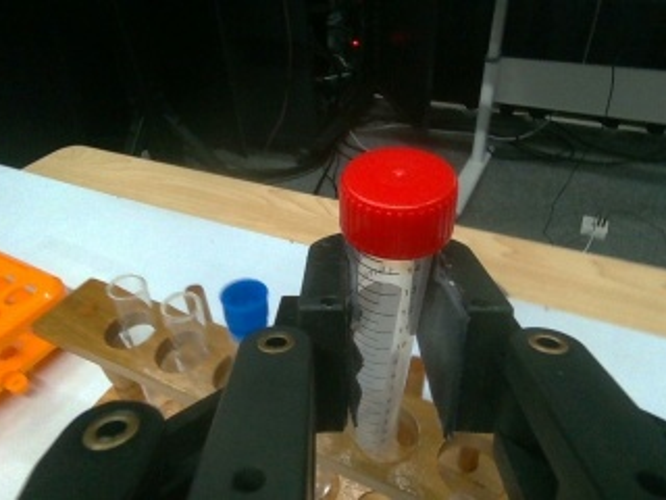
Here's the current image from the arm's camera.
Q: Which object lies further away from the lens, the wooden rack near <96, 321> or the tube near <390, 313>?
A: the wooden rack
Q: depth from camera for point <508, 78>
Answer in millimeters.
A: 1485 mm
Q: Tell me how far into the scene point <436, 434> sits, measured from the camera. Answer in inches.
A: 6.1 in
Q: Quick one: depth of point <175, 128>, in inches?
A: 59.8 in
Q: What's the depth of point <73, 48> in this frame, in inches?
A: 51.8 in
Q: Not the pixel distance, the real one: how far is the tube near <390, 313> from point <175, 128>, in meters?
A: 1.585 m
